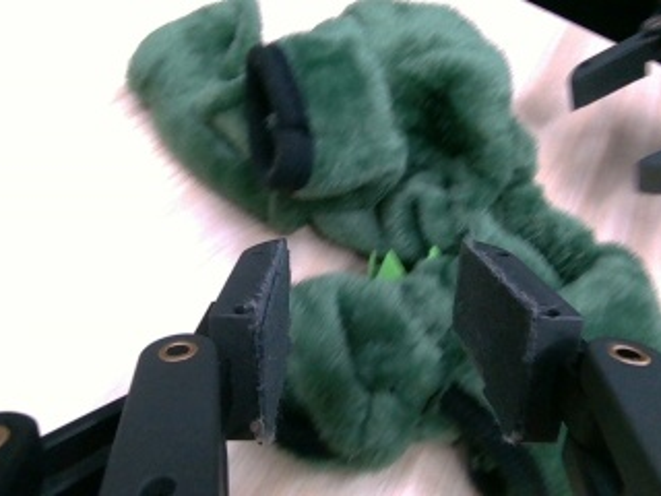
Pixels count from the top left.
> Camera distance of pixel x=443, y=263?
15.7 centimetres
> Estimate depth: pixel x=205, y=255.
17.8 centimetres
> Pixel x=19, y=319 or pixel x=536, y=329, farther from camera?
pixel x=19, y=319
